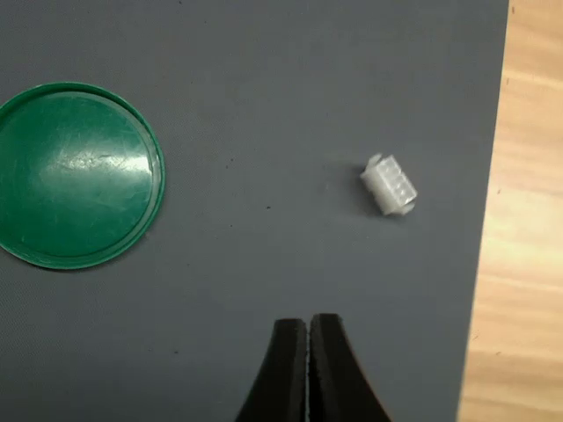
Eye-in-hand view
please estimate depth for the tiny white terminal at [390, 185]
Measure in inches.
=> Around 9.9 inches
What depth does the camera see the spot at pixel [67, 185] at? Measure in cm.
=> Around 25.1 centimeters
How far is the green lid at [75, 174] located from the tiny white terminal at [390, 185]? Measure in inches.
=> Around 5.8 inches
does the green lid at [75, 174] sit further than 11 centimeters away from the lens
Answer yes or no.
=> Yes
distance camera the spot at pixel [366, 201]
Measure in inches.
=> Around 10.7 inches
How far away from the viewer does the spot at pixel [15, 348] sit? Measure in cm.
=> Around 24.5 centimeters
